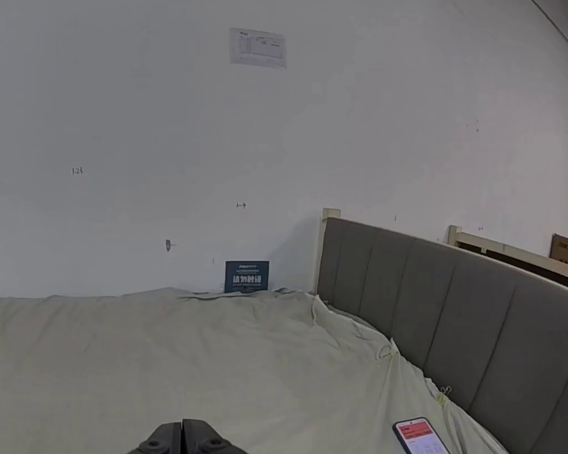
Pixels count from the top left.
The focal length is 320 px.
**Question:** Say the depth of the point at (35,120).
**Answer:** ~872 mm.

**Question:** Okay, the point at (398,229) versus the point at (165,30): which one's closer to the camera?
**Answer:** The point at (165,30).

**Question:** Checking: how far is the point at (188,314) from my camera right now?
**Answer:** ~884 mm.

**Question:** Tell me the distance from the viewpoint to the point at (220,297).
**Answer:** ~1090 mm.

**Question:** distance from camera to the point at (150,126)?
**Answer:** ~1040 mm.

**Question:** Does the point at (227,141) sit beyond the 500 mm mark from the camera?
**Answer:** Yes.

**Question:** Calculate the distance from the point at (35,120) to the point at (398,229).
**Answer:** ~1588 mm.

